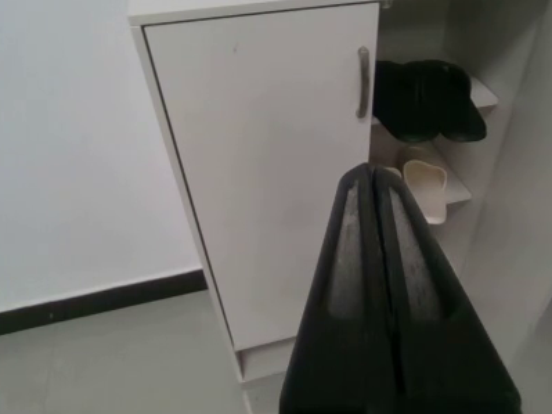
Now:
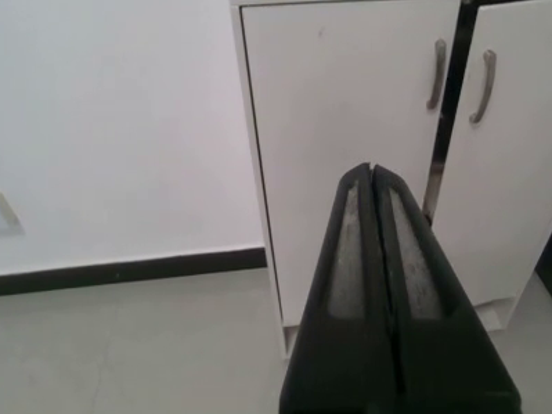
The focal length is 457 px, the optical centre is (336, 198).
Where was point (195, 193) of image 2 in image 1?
[127, 219]
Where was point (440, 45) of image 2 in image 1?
[363, 52]
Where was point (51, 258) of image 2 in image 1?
out of view
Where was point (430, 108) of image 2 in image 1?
[361, 116]
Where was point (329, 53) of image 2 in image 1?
[247, 68]
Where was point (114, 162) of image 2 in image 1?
[31, 196]
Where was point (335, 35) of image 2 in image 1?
[250, 49]
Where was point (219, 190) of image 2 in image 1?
[153, 214]
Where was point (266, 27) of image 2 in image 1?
[173, 45]
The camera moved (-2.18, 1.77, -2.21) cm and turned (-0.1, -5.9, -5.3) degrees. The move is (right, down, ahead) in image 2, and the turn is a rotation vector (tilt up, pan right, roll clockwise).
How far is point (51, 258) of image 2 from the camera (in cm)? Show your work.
In image 1: out of view, so can't triangulate
Estimated depth ≈ 96.4 cm
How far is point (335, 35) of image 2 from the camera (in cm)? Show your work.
In image 1: (250, 49)
Lens distortion: small
With the camera's turn undone = (250, 49) rotated by (0.1, 5.9, 5.3) degrees = (312, 45)
Shift in x = 312 - 335 = -23 px
Pixels from centre = 312 - 336 = -24 px
Depth = (focal length · move right - pixels from centre · move ahead) / shift = (457 · (-2.18) - (-24) · (-2.21)) / (-23) = (-996.26 - 53.04) / (-23) = -1049.3 / (-23) = 45.6 cm
